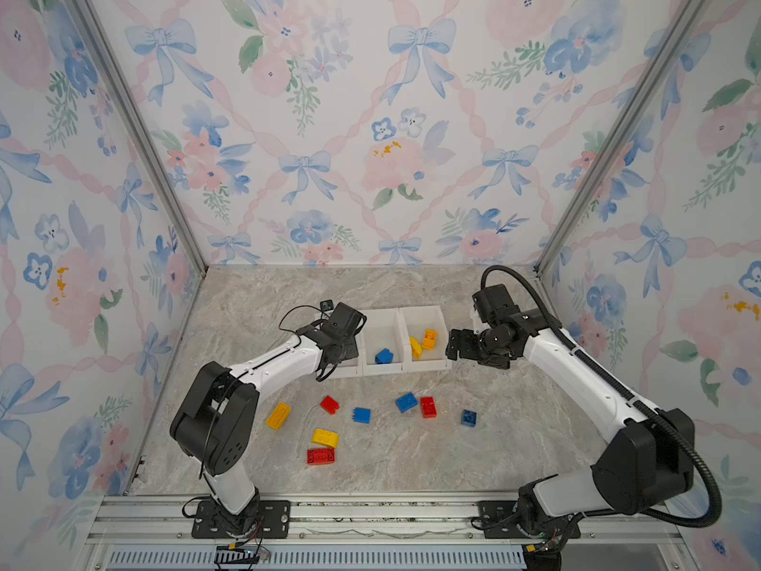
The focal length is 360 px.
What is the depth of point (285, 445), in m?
0.86
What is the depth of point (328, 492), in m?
0.80
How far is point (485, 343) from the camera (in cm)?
71.8
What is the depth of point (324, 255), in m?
1.23
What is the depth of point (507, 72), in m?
0.81
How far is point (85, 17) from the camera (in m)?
0.70
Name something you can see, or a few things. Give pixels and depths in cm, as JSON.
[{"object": "dark blue lego brick", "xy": [469, 418], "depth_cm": 88.7}, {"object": "yellow curved lego piece", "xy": [416, 345], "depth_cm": 100.2}, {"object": "aluminium mounting rail", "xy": [326, 530], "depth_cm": 74.7}, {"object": "red lego brick", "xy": [429, 411], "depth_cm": 89.1}, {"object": "small red lego brick", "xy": [330, 404], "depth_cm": 91.6}, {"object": "blue lego brick", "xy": [360, 415], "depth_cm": 90.6}]
